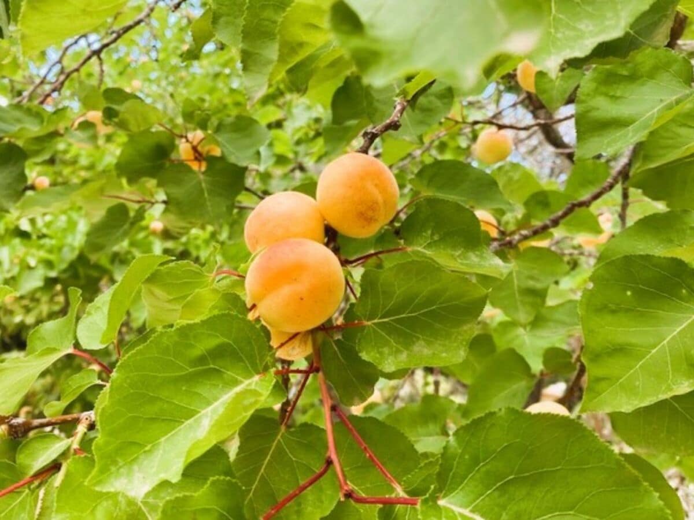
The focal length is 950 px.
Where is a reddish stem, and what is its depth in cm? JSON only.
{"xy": [332, 437], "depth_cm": 38.1}
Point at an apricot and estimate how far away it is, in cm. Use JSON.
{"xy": [295, 285], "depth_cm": 39.3}
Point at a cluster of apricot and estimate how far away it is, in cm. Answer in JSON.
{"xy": [303, 251], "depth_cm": 40.3}
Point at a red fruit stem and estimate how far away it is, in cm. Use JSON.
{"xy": [366, 448], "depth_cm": 39.8}
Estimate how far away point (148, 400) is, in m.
0.356
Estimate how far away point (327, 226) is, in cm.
45.8
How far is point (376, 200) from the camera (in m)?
0.446
